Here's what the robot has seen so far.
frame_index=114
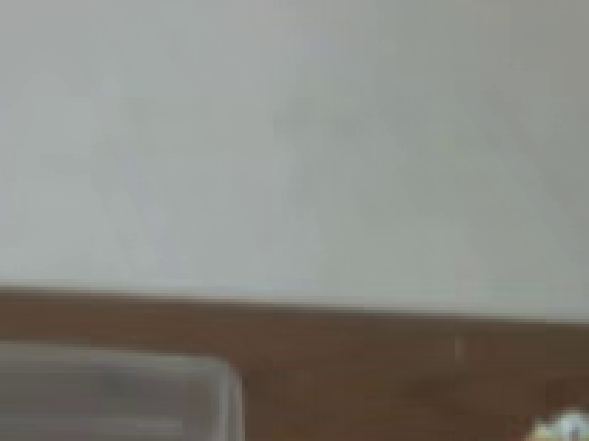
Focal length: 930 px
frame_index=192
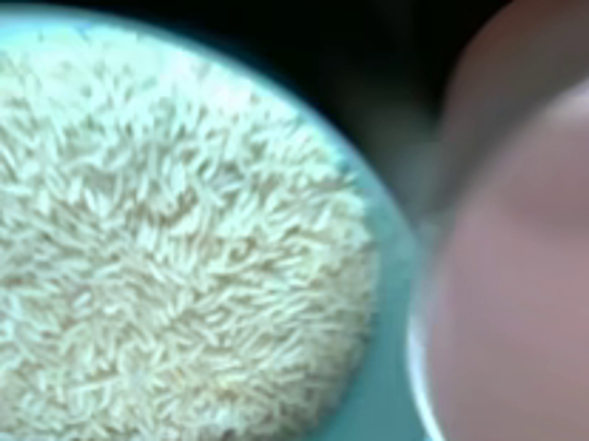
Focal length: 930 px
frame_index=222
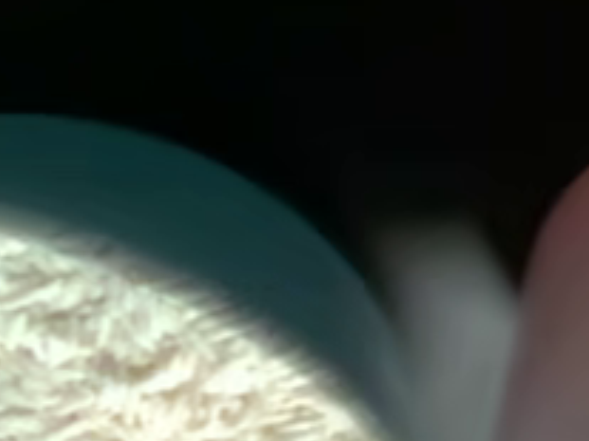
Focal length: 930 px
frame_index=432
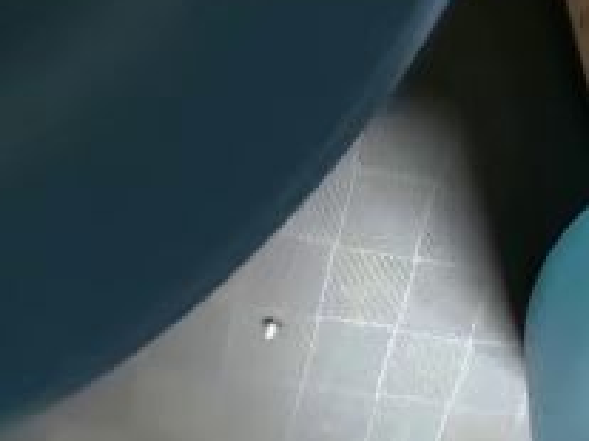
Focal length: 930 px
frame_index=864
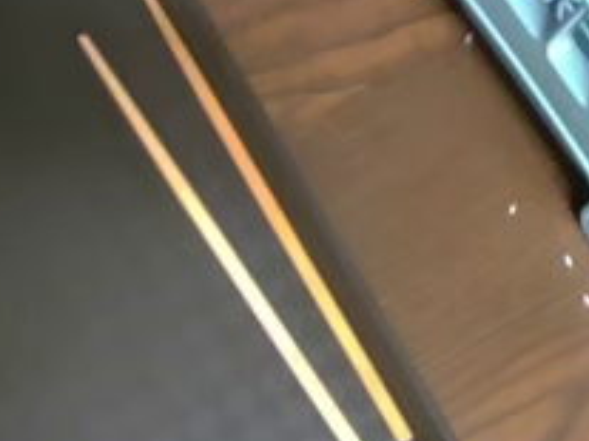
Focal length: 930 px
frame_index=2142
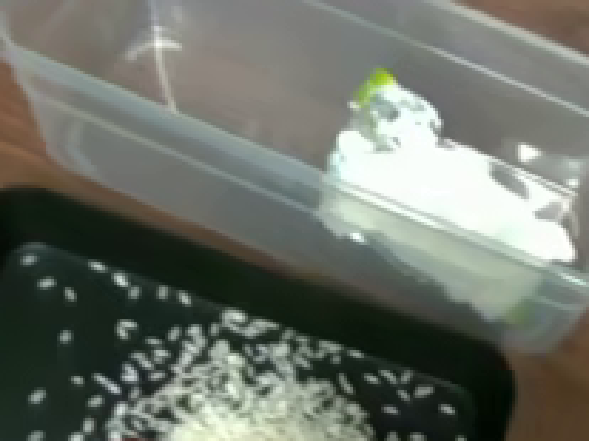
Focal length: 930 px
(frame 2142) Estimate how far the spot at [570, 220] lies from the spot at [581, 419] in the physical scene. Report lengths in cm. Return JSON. {"estimate_cm": 11.7}
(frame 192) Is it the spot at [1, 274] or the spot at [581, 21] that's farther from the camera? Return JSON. {"estimate": "spot at [1, 274]"}
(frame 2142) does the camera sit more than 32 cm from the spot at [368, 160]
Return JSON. {"estimate": true}
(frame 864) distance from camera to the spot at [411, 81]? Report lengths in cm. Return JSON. {"estimate_cm": 46.7}
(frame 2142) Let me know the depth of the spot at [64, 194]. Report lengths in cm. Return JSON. {"estimate_cm": 48.1}
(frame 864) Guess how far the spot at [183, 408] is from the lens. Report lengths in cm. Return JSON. {"estimate_cm": 39.9}
